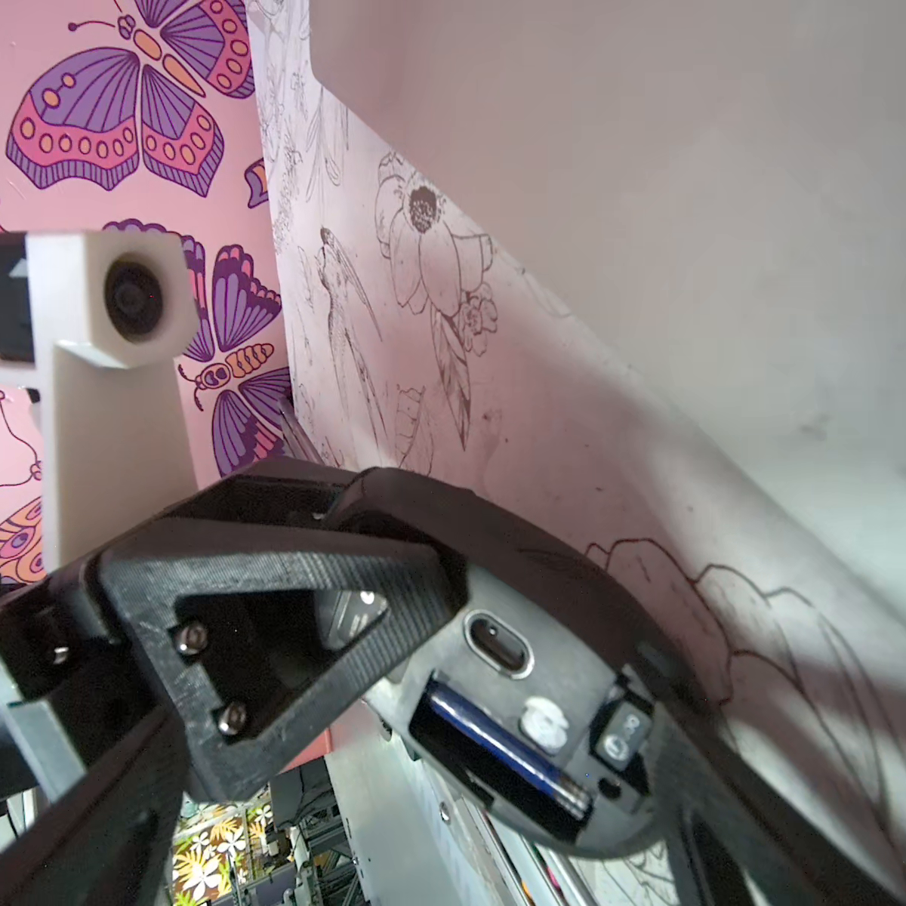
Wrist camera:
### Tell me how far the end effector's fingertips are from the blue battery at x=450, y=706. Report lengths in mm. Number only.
19

